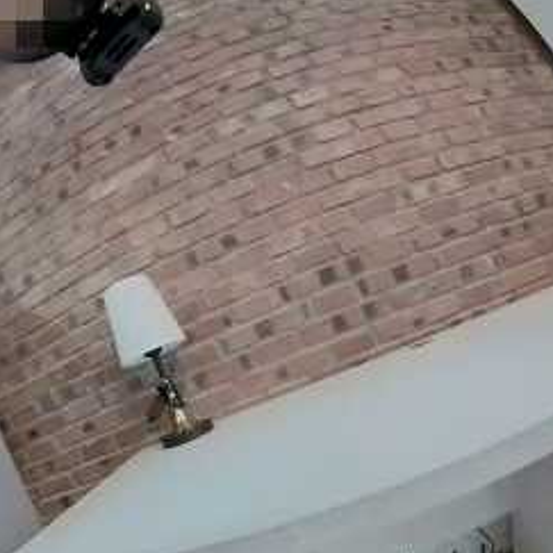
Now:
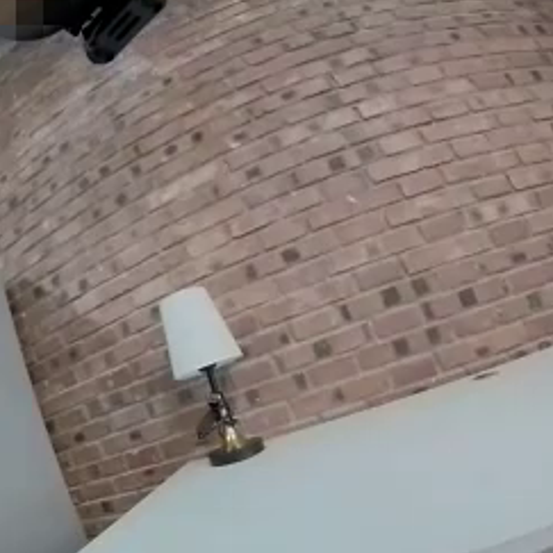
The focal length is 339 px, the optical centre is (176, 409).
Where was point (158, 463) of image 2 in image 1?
[112, 452]
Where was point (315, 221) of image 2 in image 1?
[251, 208]
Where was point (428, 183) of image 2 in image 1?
[360, 167]
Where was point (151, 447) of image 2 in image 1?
[104, 437]
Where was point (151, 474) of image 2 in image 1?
[106, 464]
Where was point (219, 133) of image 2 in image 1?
[157, 126]
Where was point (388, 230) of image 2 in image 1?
[322, 213]
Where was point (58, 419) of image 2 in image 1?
[10, 417]
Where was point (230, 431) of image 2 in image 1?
[180, 412]
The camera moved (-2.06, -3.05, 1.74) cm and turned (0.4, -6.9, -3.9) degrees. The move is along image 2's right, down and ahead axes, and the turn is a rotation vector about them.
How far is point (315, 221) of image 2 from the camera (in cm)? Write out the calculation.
Match in image 1: (251, 208)
Lens distortion: too large to triangulate
Depth ≈ 74.5 cm
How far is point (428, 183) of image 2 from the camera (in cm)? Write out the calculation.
Match in image 1: (360, 167)
Lens distortion: too large to triangulate
Depth ≈ 63.3 cm
